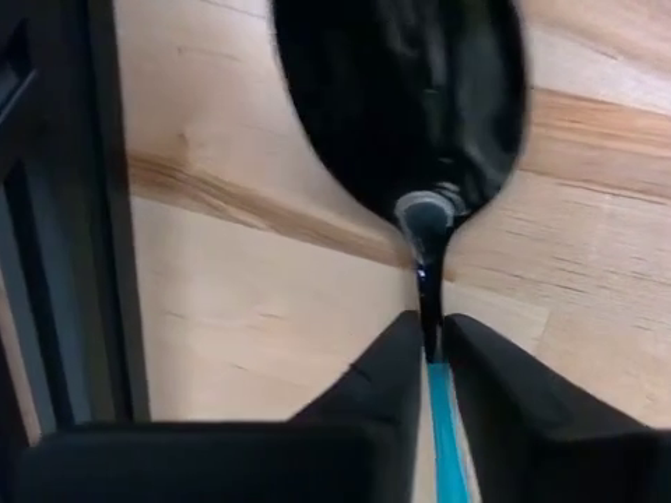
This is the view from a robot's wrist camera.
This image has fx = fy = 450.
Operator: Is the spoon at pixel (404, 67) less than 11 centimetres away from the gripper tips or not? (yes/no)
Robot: Yes
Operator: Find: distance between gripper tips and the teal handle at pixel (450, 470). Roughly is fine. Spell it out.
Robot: Four centimetres
